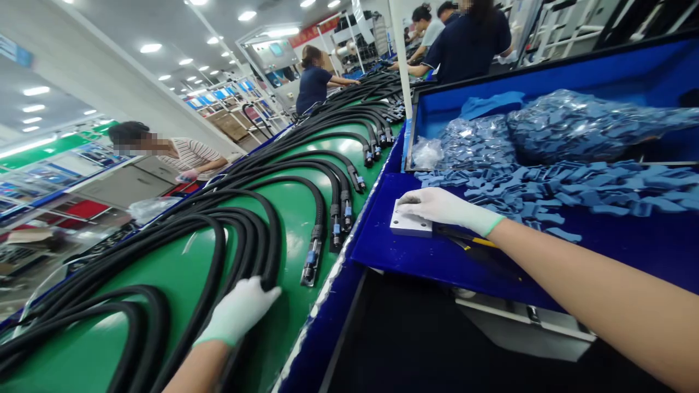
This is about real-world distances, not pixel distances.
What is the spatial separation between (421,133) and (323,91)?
2.093 meters

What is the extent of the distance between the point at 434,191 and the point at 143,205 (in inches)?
71.65

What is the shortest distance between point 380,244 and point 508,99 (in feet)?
2.107

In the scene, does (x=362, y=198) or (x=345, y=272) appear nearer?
(x=345, y=272)

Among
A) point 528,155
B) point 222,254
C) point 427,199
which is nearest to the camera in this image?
point 427,199

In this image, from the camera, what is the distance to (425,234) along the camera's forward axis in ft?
1.256

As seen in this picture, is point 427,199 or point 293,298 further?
point 293,298

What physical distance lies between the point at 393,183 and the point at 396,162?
8.25 inches

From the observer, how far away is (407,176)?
58.5cm

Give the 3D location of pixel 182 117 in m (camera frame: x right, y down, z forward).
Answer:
(-1.900, -1.147, 1.885)

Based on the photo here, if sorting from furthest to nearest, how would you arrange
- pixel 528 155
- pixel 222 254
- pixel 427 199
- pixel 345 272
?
pixel 222 254 > pixel 528 155 > pixel 345 272 > pixel 427 199

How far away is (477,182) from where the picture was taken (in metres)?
0.445

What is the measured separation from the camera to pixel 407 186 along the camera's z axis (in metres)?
0.567

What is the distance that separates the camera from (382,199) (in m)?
0.527

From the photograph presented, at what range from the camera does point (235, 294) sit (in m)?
0.368

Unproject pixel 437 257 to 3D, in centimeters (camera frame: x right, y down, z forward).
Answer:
(16.9, 16.6, 35.0)

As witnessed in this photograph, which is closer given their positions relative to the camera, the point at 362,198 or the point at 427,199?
the point at 427,199

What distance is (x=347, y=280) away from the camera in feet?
1.359

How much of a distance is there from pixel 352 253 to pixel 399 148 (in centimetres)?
63.4

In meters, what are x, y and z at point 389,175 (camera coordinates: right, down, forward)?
(0.120, -0.097, 0.595)

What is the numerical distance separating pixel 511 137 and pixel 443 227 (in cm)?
44.4

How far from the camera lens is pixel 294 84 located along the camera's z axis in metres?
2.386

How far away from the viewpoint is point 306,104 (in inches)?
84.19
